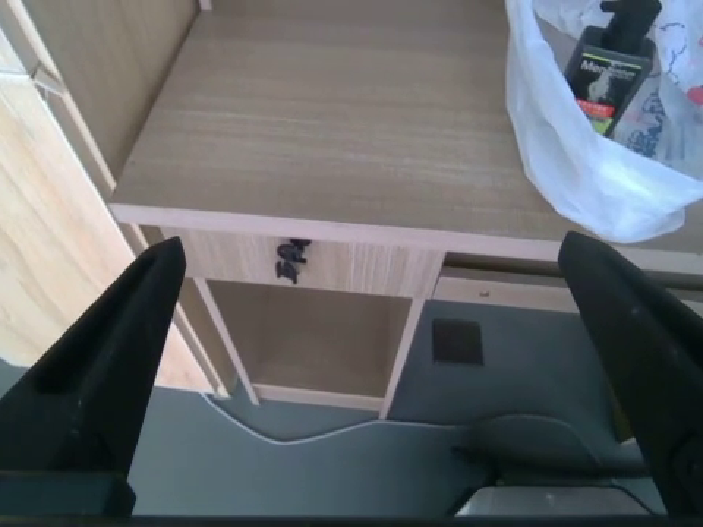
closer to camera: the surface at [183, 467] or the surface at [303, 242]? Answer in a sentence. Measured from the camera, the closer of the surface at [183, 467] and the surface at [303, 242] is the surface at [303, 242].
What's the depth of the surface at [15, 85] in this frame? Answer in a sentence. The z-distance from the camera to the surface at [15, 85] is 37.6 cm.
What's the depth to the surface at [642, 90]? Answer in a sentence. The estimated depth of the surface at [642, 90] from the camera is 53.6 cm.
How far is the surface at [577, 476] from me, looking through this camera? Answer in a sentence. Along the camera's viewing axis, the surface at [577, 476] is 105.3 cm out.
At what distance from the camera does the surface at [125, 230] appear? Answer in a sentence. The range from the camera to the surface at [125, 230] is 53.4 cm.
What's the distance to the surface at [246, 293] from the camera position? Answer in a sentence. The estimated depth of the surface at [246, 293] from the camera is 83.2 cm.
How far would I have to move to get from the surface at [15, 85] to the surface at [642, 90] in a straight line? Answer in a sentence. The segment joining the surface at [15, 85] and the surface at [642, 90] has a length of 60.1 cm.
